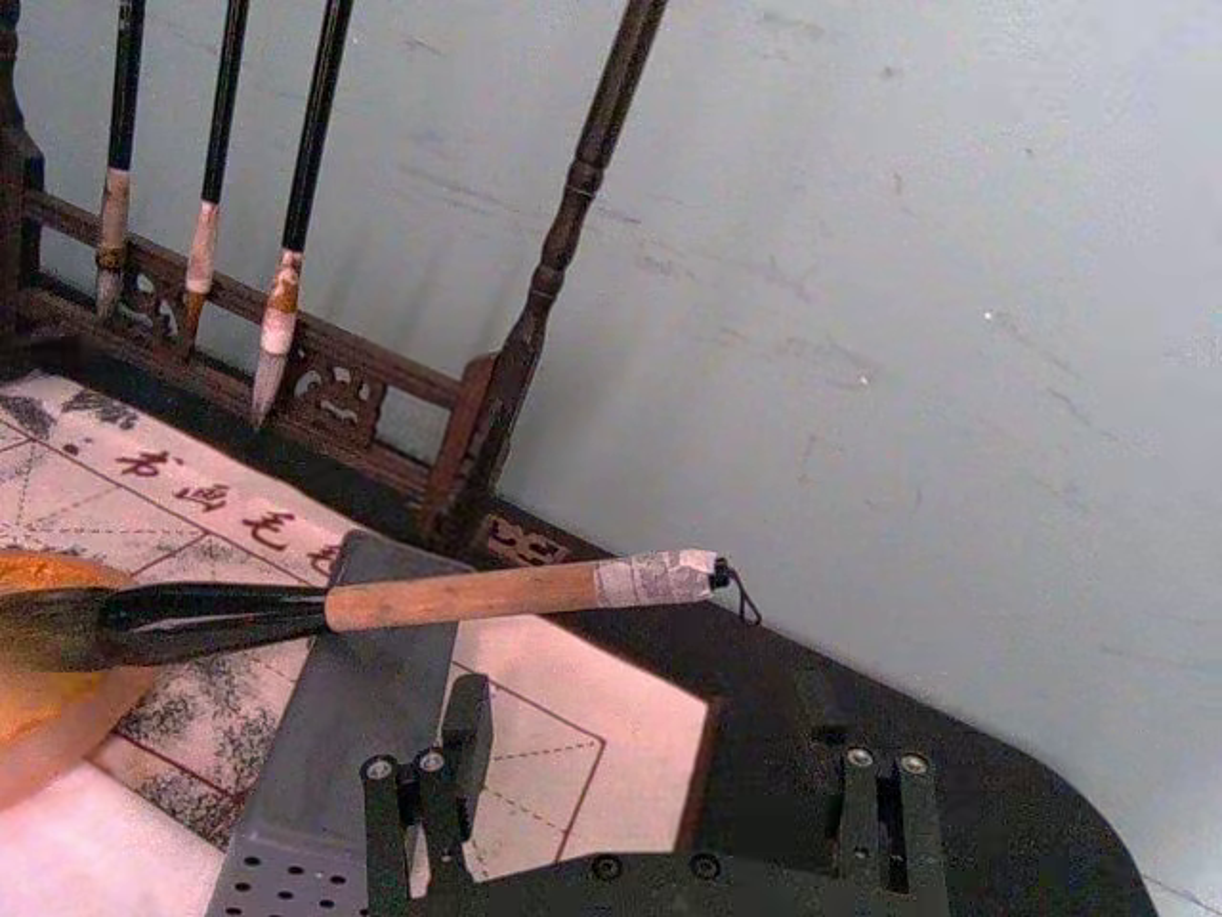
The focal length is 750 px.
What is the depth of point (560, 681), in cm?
34.0
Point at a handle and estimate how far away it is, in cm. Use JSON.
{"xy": [669, 577], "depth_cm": 20.3}
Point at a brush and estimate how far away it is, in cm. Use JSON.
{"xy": [90, 629], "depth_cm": 23.0}
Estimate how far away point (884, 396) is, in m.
0.386
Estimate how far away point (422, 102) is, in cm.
39.8
